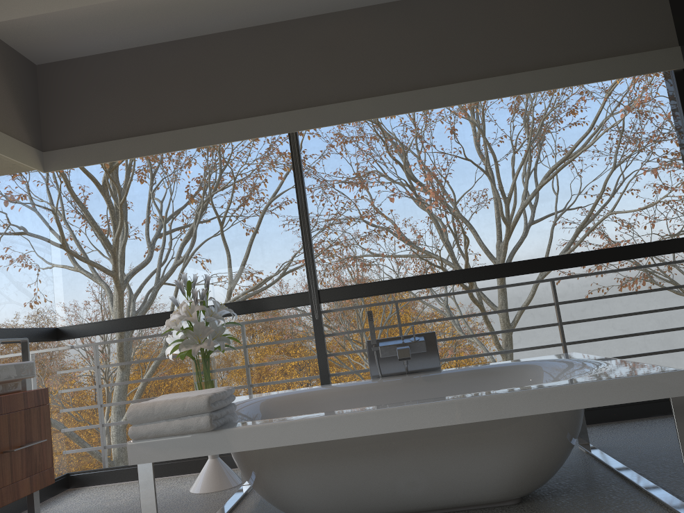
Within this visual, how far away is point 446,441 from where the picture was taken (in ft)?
7.64

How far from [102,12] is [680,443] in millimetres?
3904

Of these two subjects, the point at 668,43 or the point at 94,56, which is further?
the point at 94,56

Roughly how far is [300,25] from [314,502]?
3.21 metres

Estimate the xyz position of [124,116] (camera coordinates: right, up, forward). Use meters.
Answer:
(-1.55, 1.00, 4.36)

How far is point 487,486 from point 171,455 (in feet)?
3.96

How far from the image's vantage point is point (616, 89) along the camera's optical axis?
632cm

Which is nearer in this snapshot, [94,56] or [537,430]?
[537,430]

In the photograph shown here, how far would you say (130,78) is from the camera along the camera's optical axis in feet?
14.4

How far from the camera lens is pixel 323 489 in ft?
7.92

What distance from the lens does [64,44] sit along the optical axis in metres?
4.23

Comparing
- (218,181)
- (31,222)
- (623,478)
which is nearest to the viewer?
(623,478)

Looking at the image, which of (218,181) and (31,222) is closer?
(31,222)

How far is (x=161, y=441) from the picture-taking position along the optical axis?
2.20 meters

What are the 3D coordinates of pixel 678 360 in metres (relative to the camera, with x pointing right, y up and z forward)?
(3.03, -0.94, 5.56)

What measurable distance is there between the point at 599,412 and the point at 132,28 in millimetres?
3966

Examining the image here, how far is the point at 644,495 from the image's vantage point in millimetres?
2406

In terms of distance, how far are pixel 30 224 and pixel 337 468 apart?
5380mm

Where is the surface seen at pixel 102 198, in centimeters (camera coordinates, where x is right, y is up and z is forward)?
(-265, 65, 680)

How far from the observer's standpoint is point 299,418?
220cm

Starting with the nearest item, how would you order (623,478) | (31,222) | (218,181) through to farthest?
(623,478), (31,222), (218,181)

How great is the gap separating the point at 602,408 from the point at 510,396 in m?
2.13

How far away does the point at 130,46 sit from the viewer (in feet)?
14.4
